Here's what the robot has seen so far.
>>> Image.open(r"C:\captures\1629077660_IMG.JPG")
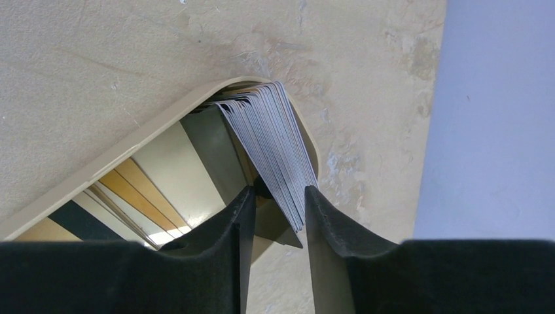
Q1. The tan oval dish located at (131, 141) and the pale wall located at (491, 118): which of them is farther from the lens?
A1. the pale wall

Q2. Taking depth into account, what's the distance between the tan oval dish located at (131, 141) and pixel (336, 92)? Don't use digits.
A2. sixteen centimetres

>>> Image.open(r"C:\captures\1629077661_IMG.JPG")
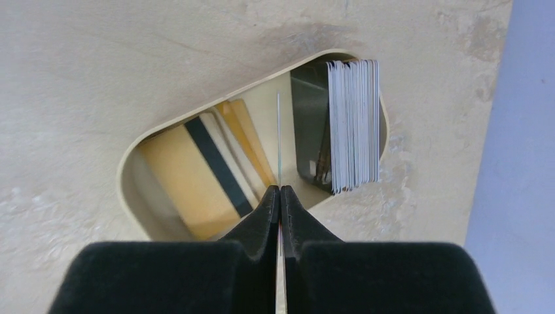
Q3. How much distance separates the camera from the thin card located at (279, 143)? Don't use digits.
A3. twenty-three centimetres

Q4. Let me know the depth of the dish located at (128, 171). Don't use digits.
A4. twenty centimetres

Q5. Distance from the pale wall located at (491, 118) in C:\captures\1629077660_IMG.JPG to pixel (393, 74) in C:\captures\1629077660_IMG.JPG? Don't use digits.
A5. thirteen centimetres

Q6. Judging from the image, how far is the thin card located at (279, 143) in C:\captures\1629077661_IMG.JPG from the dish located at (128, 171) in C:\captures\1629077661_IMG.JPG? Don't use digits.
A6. eleven centimetres

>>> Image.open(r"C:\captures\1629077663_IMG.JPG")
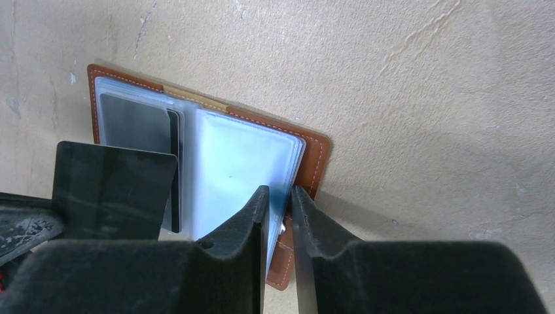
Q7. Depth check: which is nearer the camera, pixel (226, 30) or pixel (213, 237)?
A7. pixel (213, 237)

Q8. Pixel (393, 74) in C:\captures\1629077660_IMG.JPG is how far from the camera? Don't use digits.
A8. twenty-eight centimetres

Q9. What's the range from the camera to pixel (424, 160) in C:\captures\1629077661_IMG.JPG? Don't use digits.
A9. thirty centimetres

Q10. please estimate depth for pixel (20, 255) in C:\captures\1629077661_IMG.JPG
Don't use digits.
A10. nineteen centimetres

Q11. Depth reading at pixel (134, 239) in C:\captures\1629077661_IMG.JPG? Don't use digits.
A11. twenty-one centimetres

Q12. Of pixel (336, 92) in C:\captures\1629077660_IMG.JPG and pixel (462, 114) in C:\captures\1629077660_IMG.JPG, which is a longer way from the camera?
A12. pixel (462, 114) in C:\captures\1629077660_IMG.JPG

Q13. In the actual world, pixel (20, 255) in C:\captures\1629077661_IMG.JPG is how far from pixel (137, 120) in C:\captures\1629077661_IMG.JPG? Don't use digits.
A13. twelve centimetres

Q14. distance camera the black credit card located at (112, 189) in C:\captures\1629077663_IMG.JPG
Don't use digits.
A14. fifteen centimetres

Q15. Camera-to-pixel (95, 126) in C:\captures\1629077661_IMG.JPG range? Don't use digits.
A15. nineteen centimetres

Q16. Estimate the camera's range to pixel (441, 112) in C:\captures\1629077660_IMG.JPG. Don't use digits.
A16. thirty-four centimetres

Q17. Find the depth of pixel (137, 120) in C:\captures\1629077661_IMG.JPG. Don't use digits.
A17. twenty centimetres

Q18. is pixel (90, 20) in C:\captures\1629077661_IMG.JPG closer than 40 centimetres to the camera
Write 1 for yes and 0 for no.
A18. 1

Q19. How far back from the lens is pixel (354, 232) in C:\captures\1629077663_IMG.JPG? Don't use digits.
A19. fifteen centimetres

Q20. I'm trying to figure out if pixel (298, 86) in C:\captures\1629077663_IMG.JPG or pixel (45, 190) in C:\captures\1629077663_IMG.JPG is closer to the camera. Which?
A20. pixel (298, 86) in C:\captures\1629077663_IMG.JPG

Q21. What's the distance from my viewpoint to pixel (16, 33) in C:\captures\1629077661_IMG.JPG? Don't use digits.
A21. sixteen centimetres

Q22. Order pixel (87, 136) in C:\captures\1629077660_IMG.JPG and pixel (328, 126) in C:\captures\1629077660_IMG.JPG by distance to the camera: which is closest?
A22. pixel (87, 136) in C:\captures\1629077660_IMG.JPG

